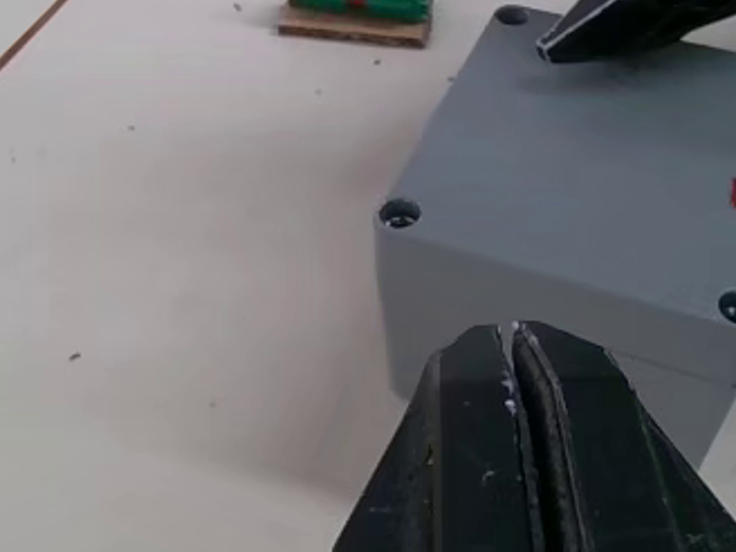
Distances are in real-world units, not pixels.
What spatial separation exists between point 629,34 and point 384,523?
0.462 feet

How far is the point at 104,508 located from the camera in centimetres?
19.4

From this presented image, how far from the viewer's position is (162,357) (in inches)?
8.54

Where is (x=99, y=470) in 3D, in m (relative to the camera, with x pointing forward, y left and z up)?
(0.200, 0.059, -0.043)

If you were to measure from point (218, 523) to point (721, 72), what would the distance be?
0.463 ft

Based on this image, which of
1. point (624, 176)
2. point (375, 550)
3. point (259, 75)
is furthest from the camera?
point (259, 75)

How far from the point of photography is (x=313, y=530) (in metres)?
0.19

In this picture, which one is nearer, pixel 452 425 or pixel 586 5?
pixel 452 425

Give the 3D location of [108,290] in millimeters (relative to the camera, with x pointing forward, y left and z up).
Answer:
(231, 66, -4)

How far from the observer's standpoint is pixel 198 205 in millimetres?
249

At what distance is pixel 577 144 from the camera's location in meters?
0.17

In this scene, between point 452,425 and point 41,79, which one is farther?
point 41,79

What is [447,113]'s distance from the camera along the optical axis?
0.18 m

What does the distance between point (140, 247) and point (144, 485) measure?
7.0 centimetres

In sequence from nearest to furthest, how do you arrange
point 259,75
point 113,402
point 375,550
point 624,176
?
point 375,550, point 624,176, point 113,402, point 259,75

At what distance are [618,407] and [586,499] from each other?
0.037ft

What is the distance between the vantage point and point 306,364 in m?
0.21

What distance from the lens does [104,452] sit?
20.3 centimetres

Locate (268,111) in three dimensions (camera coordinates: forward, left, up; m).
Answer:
(0.272, 0.030, 0.050)

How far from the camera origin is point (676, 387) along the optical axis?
0.16 metres

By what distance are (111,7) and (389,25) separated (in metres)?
0.10

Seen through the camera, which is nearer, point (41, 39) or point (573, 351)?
point (573, 351)

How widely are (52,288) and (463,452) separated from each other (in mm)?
186
